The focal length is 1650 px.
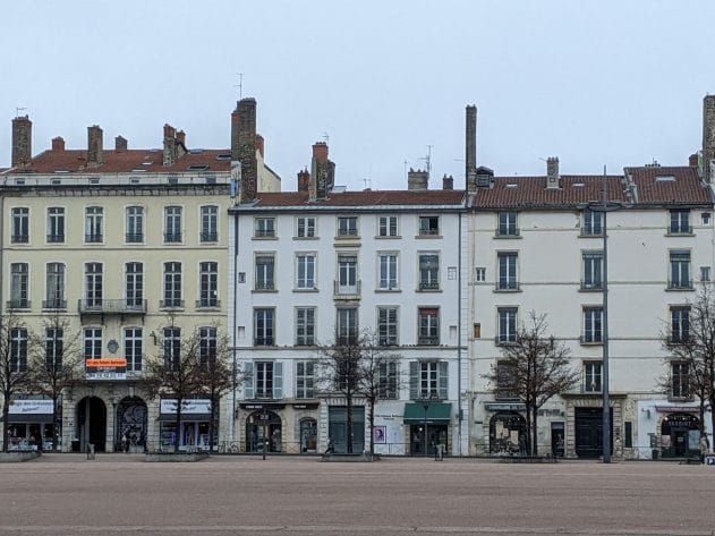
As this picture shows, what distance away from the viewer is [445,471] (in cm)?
4882

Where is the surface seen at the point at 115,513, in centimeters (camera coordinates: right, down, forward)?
(-469, 475, 3199)

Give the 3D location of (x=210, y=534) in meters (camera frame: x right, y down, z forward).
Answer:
(-2.48, 4.49, 27.90)

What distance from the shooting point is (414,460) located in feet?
220

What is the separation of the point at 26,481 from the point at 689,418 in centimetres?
4262

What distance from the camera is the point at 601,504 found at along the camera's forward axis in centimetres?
3371

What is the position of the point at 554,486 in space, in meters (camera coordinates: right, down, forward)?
(4.73, 5.25, 39.62)

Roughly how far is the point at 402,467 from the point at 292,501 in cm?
1928

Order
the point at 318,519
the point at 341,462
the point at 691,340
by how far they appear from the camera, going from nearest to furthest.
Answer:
the point at 318,519
the point at 341,462
the point at 691,340

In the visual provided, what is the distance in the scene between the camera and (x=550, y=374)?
247 ft

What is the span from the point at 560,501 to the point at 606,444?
29824 millimetres

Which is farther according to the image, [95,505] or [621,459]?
[621,459]

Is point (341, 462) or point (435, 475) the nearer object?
point (435, 475)

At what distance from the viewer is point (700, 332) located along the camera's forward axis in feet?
248

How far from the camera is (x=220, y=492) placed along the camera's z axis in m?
37.6

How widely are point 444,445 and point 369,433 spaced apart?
366 cm

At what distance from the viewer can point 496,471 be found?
1911 inches

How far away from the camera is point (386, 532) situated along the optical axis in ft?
92.8

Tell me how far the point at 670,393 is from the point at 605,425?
15127mm

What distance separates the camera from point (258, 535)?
27828 millimetres

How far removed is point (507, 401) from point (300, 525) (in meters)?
50.9

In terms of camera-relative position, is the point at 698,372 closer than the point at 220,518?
No

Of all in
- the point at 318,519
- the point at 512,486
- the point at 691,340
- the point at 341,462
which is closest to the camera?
the point at 318,519
